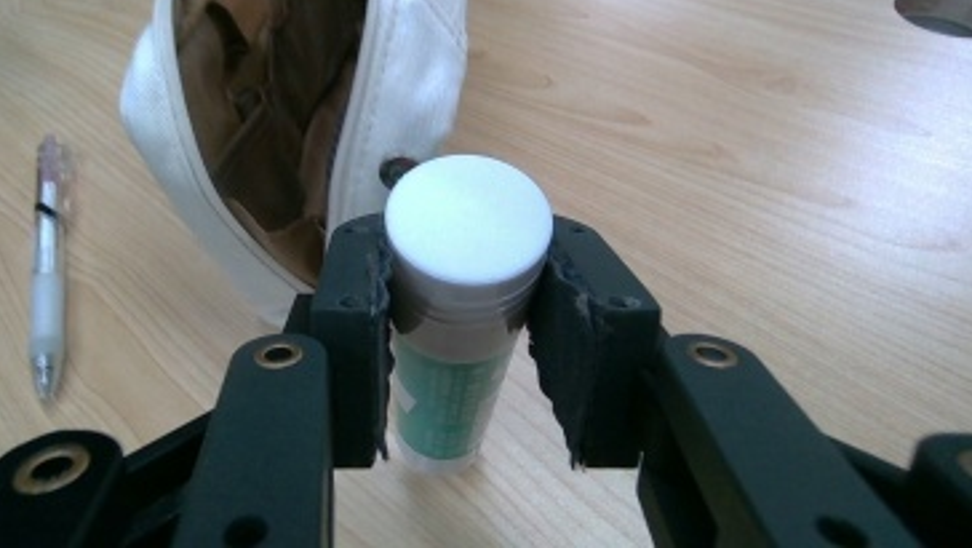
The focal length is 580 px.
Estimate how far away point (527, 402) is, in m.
0.18
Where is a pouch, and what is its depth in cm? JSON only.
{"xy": [289, 108], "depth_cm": 24.3}
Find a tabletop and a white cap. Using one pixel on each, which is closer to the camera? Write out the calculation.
Tabletop: at (754, 134), depth: about 25.0 cm
White cap: at (465, 295), depth: about 8.4 cm
Comparison: 8.4 < 25.0
Answer: white cap
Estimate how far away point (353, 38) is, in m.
0.30
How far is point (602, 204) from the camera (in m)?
0.23
